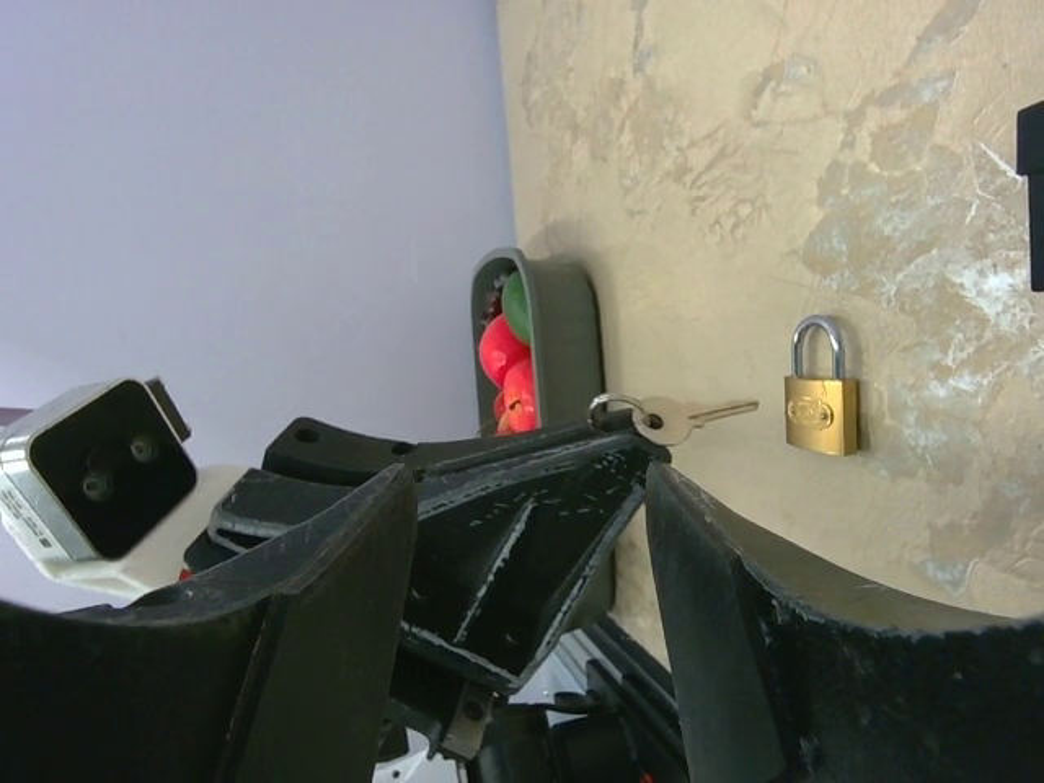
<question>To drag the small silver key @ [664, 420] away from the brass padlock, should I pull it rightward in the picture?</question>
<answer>no</answer>
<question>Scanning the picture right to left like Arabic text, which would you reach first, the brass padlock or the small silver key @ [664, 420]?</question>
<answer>the brass padlock</answer>
